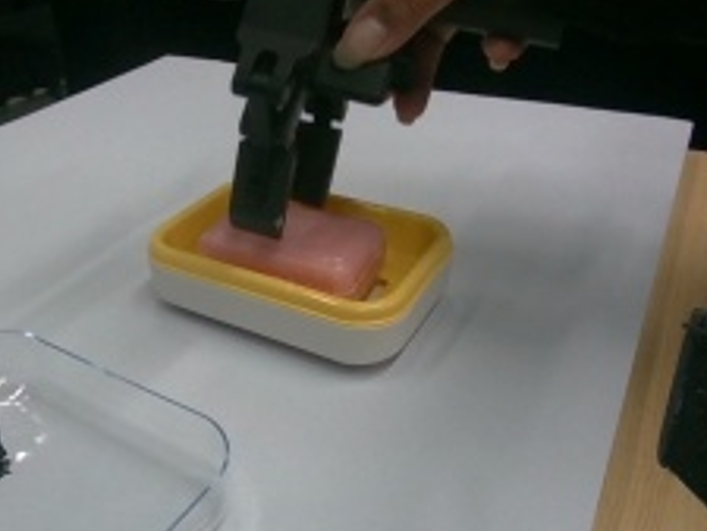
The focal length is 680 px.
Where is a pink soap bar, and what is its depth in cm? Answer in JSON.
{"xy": [325, 256], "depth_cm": 29.5}
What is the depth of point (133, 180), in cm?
47.4
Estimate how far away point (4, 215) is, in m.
0.436
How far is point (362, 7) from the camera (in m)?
0.246
